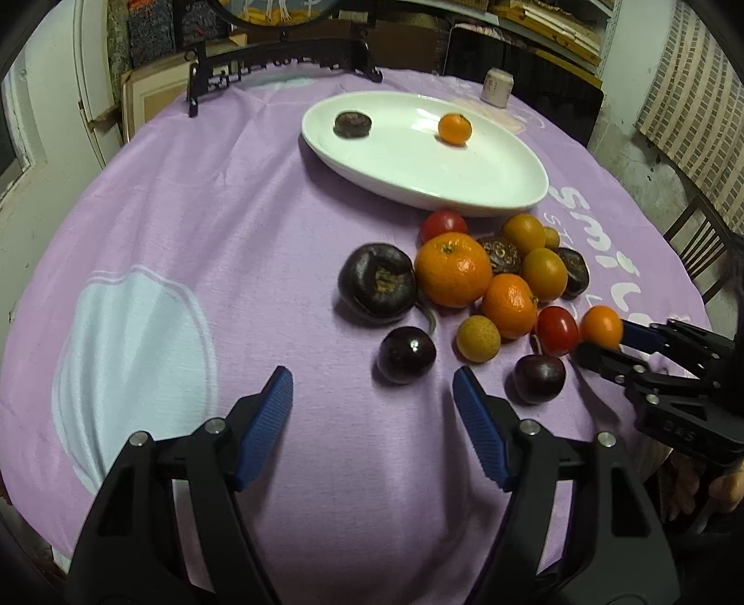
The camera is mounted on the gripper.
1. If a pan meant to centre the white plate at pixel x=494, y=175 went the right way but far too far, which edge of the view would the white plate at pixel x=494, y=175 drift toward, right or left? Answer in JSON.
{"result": "left"}
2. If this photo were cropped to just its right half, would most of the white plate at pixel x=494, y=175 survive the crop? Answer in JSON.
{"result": "yes"}
